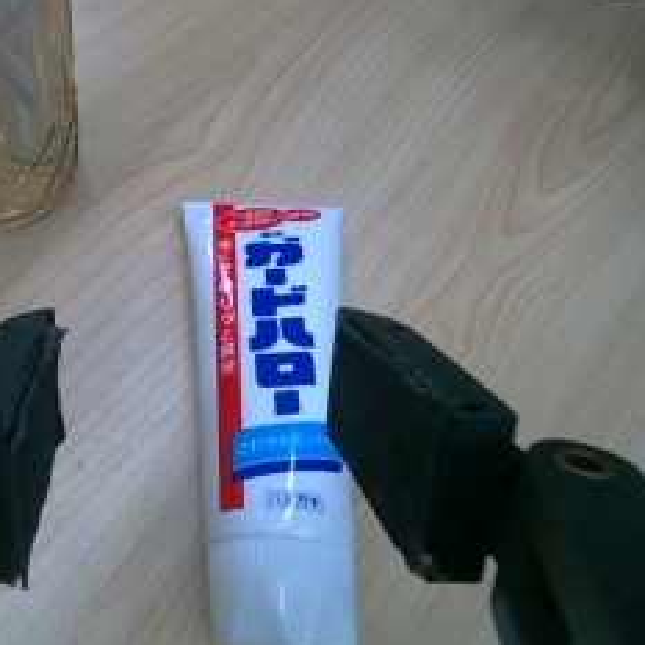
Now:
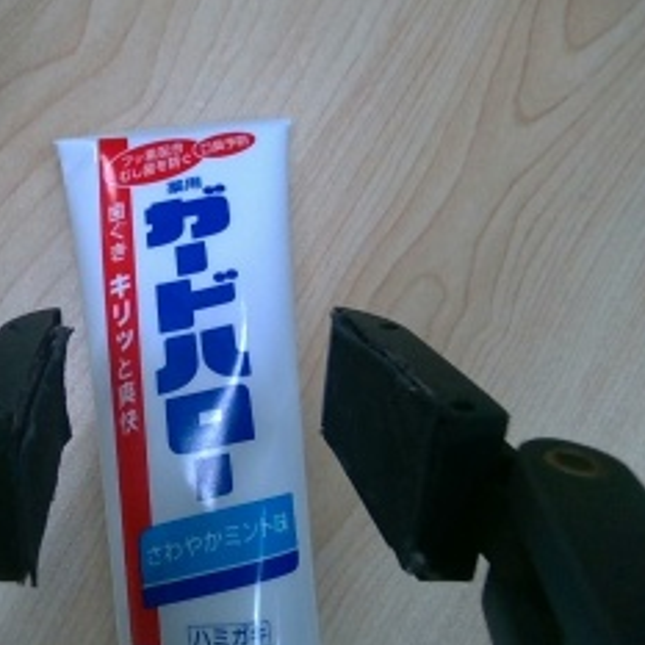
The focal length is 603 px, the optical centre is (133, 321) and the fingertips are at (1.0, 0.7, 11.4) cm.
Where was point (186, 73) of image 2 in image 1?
[272, 175]
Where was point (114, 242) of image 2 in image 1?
[223, 261]
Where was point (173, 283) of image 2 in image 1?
[262, 289]
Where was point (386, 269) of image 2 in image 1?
[409, 316]
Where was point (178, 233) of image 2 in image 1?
[267, 261]
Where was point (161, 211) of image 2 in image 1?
[256, 247]
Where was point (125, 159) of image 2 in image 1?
[232, 215]
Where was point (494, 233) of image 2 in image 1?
[488, 302]
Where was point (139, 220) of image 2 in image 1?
[240, 251]
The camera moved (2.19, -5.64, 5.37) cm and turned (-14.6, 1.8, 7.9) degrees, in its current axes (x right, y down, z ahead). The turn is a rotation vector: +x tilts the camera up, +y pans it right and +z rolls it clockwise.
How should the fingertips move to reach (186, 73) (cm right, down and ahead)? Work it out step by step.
Match in image 1: (272, 175)
Lens distortion: small
With the camera's turn undone = (272, 175) rotated by (14.6, -1.8, -7.9) degrees = (231, -20)
Parallax in y = -20 − 73 = -93 px
Pixels from centre = -20 − 321 = -341 px
Depth = (focal length × move down − pixels from centre × move ahead) / parallax = (603 × (-5.64) − (-341) × 5.37) / (-93) = (-3400.92 − (-1831.17)) / (-93) = -1569.75 / (-93) = 16.9 cm
Right of the camera = (x − centre x) × depth / focal length = (186 − 133) × 16.9 / 603 = 1.5 cm
Down from the camera = (y − centre y) × depth / focal length = (73 − 321) × 16.9 / 603 = -7.0 cm
Offset = (right, down, depth) − fingertips = (1.5, -7.0, 16.9) − (1.0, 0.7, 11.4) = (0.5, -7.7, 5.5) cm
Between the fingers? no
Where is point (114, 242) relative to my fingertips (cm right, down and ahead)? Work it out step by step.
Match in image 1: (223, 261)
Lens distortion: small
With the camera's turn undone = (223, 261) rotated by (14.6, -1.8, -7.9) degrees = (188, 88)
Parallax in y = 88 − 242 = -154 px
Pixels from centre = 88 − 321 = -233 px
Depth = (focal length × move down − pixels from centre × move ahead) / parallax = (603 × (-5.64) − (-233) × 5.37) / (-154) = (-3400.92 − (-1251.21)) / (-154) = -2149.71 / (-154) = 14.0 cm
Right of the camera = (x − centre x) × depth / focal length = (114 − 133) × 14.0 / 603 = -0.4 cm
Down from the camera = (y − centre y) × depth / focal length = (242 − 321) × 14.0 / 603 = -1.8 cm
Offset = (right, down, depth) − fingertips = (-0.4, -1.8, 14.0) − (1.0, 0.7, 11.4) = (-1.4, -2.5, 2.6) cm
Between the fingers? no
